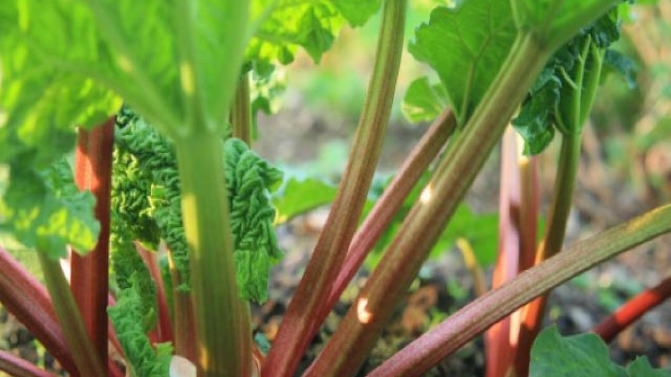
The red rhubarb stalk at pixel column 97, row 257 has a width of 0.027 m.
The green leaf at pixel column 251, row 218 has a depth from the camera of 0.887 m.
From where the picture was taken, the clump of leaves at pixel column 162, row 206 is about 0.916 m away.
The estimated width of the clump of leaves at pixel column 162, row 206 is 0.121 m.
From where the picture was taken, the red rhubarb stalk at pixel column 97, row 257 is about 0.924 m away.
